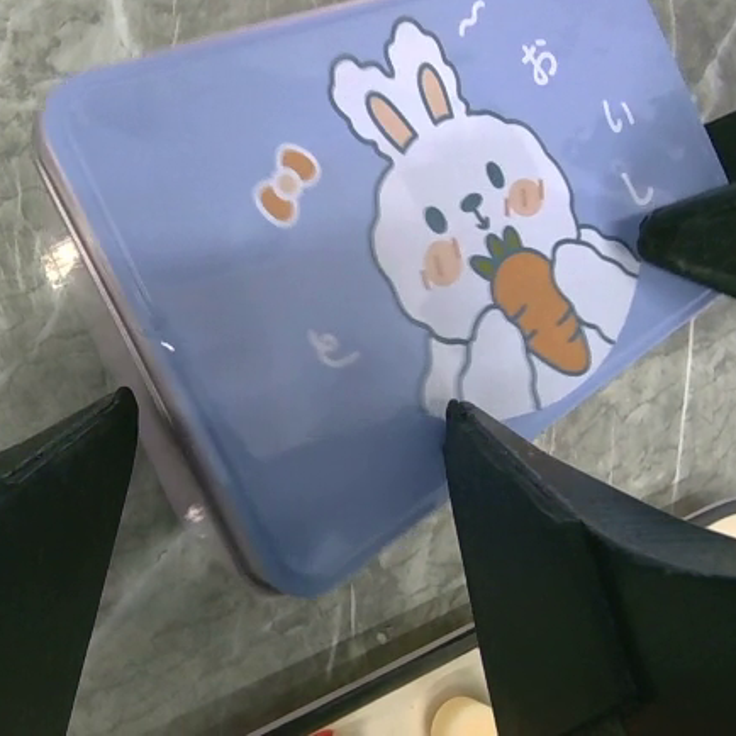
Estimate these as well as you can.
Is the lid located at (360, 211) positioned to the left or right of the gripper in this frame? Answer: right
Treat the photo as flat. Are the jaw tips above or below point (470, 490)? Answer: above
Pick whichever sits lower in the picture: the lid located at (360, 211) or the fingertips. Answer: the fingertips
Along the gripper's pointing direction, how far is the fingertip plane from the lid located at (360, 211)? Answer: 35 mm
